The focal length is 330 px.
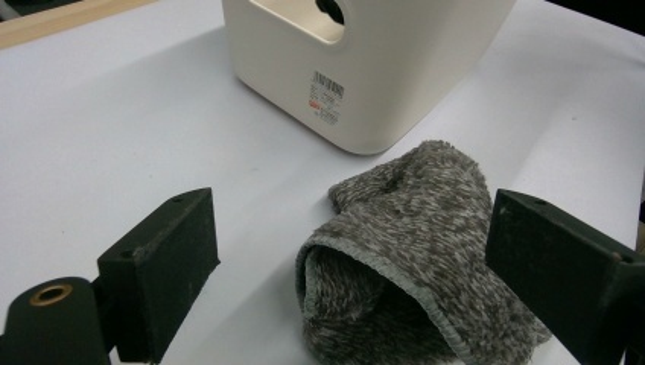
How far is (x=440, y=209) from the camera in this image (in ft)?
0.47

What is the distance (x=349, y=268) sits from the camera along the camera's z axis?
0.15 meters

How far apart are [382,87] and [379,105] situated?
0.01 m

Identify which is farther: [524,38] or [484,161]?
[524,38]

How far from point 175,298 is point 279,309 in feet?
0.40

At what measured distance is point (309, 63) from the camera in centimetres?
21.8

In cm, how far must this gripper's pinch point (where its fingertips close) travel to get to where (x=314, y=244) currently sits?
3.0

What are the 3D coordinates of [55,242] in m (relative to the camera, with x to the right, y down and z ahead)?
(-0.158, 0.035, 0.194)

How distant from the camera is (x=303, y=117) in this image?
26.1 cm

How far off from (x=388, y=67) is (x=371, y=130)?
5.2 cm

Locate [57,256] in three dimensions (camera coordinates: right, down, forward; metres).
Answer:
(-0.153, 0.042, 0.189)

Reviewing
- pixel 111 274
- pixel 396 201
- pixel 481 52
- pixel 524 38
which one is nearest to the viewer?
pixel 111 274

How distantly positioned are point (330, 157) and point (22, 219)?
0.669ft

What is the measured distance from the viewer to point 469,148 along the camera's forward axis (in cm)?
28.8

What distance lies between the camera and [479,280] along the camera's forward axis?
0.12 meters

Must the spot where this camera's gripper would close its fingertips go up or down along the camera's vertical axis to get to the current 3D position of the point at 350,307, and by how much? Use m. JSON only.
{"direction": "down", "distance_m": 0.048}

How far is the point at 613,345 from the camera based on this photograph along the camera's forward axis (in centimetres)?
6.4

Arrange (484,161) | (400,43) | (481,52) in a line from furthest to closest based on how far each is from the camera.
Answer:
(481,52)
(484,161)
(400,43)

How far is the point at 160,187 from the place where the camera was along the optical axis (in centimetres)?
22.5

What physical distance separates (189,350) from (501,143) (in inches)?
11.40

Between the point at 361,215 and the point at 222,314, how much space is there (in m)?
0.10

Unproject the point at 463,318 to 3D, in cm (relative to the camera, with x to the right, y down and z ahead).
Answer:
(4.9, 4.7, 11.5)

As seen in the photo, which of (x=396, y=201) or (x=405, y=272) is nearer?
(x=405, y=272)

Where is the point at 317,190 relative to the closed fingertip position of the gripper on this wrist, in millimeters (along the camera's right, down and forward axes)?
(-14, -2, 127)

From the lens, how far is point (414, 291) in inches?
4.52

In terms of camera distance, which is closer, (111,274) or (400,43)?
(111,274)

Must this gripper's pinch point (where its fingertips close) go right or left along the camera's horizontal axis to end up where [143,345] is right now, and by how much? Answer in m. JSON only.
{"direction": "left", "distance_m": 0.045}
